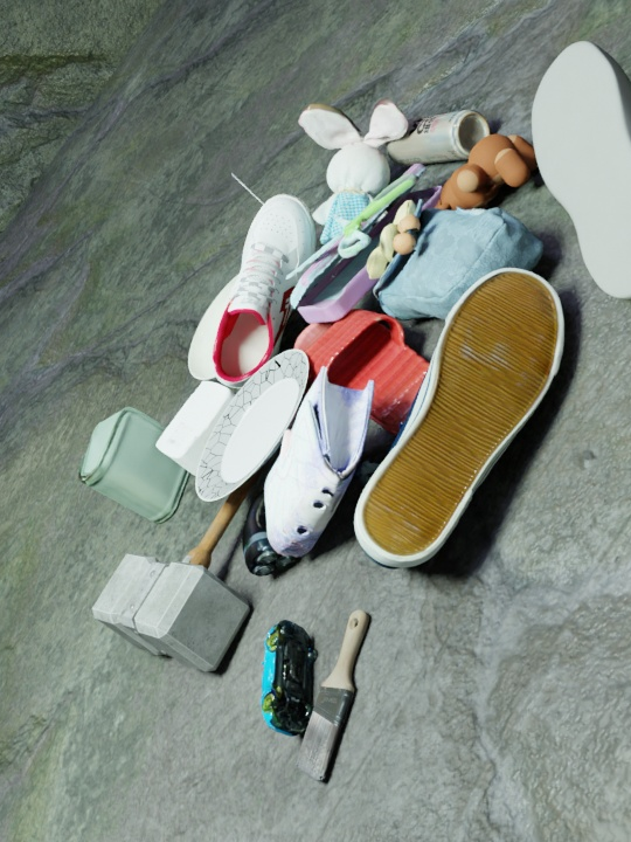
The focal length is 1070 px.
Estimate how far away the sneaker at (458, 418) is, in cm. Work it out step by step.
Opposite edges: (537, 275), (390, 567)
Real size across the line of sight ≈ 28.7 cm
Size in the image = √((537 - 390)² + (567 - 275)²) = 327 px
Distance from the camera = focal length · real size / size in the image = 1070 · 28.7 / 327 = 93.9 cm
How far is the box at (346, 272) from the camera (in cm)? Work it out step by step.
Opposite edges: (409, 184), (306, 322)
Real size across the line of sight ≈ 18.9 cm
Size in the image = √((409 - 306)² + (322 - 184)²) = 172 px
Distance from the camera = focal length · real size / size in the image = 1070 · 18.9 / 172 = 117.6 cm
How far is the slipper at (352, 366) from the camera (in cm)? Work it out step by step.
Opposite edges: (305, 329), (414, 401)
Real size across the line of sight ≈ 13.3 cm
Size in the image = √((414 - 305)² + (401 - 329)²) = 131 px
Distance from the camera = focal length · real size / size in the image = 1070 · 13.3 / 131 = 108.6 cm
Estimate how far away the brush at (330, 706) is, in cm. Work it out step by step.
Opposite edges: (363, 611), (308, 775)
Real size across the line of sight ≈ 14.8 cm
Size in the image = √((363 - 308)² + (775 - 611)²) = 173 px
Distance from the camera = focal length · real size / size in the image = 1070 · 14.8 / 173 = 91.5 cm
